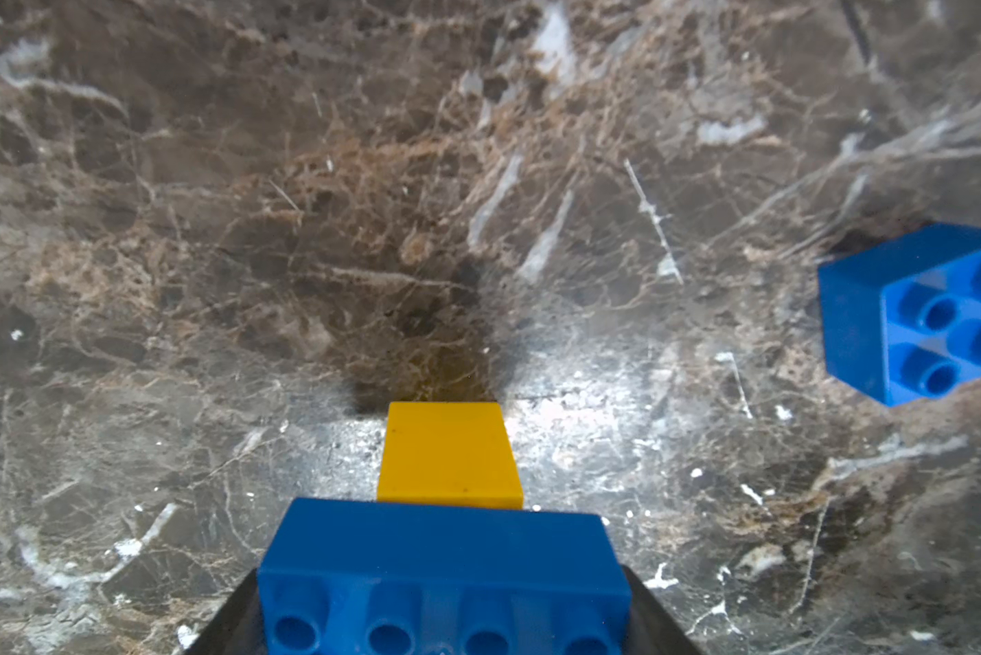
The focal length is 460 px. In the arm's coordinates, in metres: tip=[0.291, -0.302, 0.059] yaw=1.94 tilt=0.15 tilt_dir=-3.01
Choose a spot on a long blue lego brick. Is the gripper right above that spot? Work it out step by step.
Long blue lego brick: at (443, 625)
Spot straight below the gripper: (437, 595)
Gap right in the picture ≈ 0.001 m
Gap up in the picture ≈ 0.007 m, after correcting for the viewing angle (in raw pixels, the point is below the landing spot)
Picture right, in the arm's axes = (cos(yaw), sin(yaw)) = (cos(1.94), sin(1.94)) = (-0.361, 0.933)
Picture up, in the arm's axes = (-sin(yaw), cos(yaw)) = (-0.933, -0.361)
Move = gap right × picture right + gap up × picture up = 0.001 × (-0.361, 0.933) + 0.007 × (-0.933, -0.361) = (-0.007, -0.002) m
Goal = tip + move = (0.291, -0.302) + (-0.007, -0.002) = (0.284, -0.304) m
Length of the move = √((-0.007)² + (-0.002)²) = 0.007 m
Lined up (within 0.02 m)? 0.007 < 0.02, so yes
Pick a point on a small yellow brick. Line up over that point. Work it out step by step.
Small yellow brick: at (451, 457)
Spot straight below the gripper: (437, 595)
Gap right in the picture ≈ 0.004 m
Gap up in the picture ≈ 0.017 m
Picture right, in the arm's axes = (cos(yaw), sin(yaw)) = (cos(1.94), sin(1.94)) = (-0.361, 0.933)
Picture up, in the arm's axes = (-sin(yaw), cos(yaw)) = (-0.933, -0.361)
Move = gap right × picture right + gap up × picture up = 0.004 × (-0.361, 0.933) + 0.017 × (-0.933, -0.361) = (-0.017, -0.002) m
Goal = tip + move = (0.291, -0.302) + (-0.017, -0.002) = (0.274, -0.304) m
Length of the move = √((-0.017)² + (-0.002)²) = 0.017 m
Lined up already (within 0.02 m)? 0.017 < 0.02, so yes
